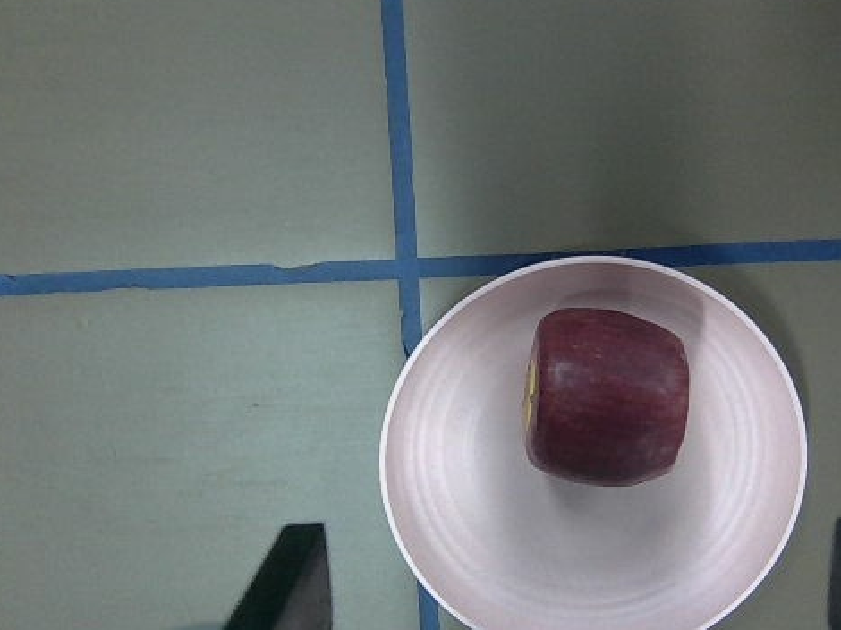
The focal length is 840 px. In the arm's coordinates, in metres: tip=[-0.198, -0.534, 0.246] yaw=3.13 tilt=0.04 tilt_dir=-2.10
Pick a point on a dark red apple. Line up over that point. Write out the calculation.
Dark red apple: at (607, 376)
Going straight down, the gripper lands at: (548, 363)
Error right in the image ≈ 0.023 m
Error up in the image ≈ -0.005 m
Image right, in the arm's axes = (cos(yaw), sin(yaw)) = (cos(3.13), sin(3.13)) = (-1.000, 0.012)
Image up, in the arm's axes = (-sin(yaw), cos(yaw)) = (-0.012, -1.000)
Move = error right * image right + error up * image up = 0.023 * (-1.000, 0.012) + (-0.005) * (-0.012, -1.000) = (-0.023, 0.005) m
Goal = tip + move = (-0.198, -0.534) + (-0.023, 0.005) = (-0.221, -0.529) m
Distance to move = sqrt((-0.023)^2 + 0.005^2) = 0.024 m
Lined up to begin with (within 0.02 m)? 0.024 >= 0.02, so no
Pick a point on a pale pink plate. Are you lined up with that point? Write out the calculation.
Pale pink plate: at (564, 570)
Going straight down, the gripper lands at: (548, 363)
Error right in the image ≈ 0.008 m
Error up in the image ≈ -0.120 m
Image right, in the arm's axes = (cos(yaw), sin(yaw)) = (cos(3.13), sin(3.13)) = (-1.000, 0.012)
Image up, in the arm's axes = (-sin(yaw), cos(yaw)) = (-0.012, -1.000)
Move = error right * image right + error up * image up = 0.008 * (-1.000, 0.012) + (-0.120) * (-0.012, -1.000) = (-0.007, 0.120) m
Goal = tip + move = (-0.198, -0.534) + (-0.007, 0.120) = (-0.205, -0.414) m
Distance to move = sqrt((-0.007)^2 + 0.120^2) = 0.120 m
Lined up (within 0.02 m)? 0.120 >= 0.02, so no
